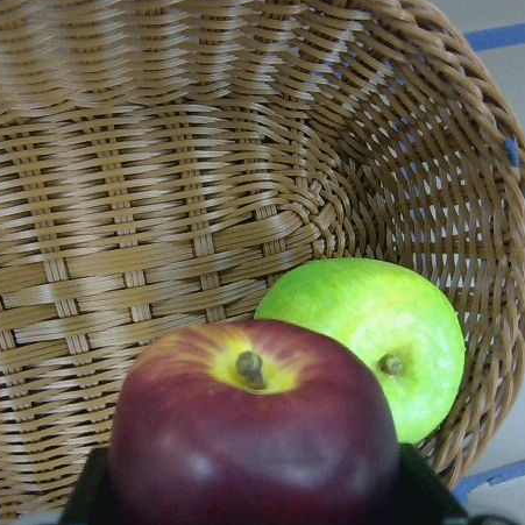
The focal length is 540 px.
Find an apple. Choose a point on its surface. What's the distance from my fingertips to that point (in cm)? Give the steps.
Where the fingertips would meet: at (250, 469), depth ≈ 16.0 cm
Apple: at (252, 440), depth ≈ 11.9 cm
Forward = object depth − fingertip depth = 11.9 − 16.0 = -4.1 cm
Right of the fingertips ≈ -0.2 cm
Down from the fingertips ≈ -2.2 cm
Distance = √(forward² + right² + down²) = √((-4.1)² + (-0.2)² + (-2.2)²) = 4.7 cm
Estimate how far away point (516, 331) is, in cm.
22.2
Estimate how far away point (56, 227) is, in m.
0.24
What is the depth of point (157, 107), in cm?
24.3
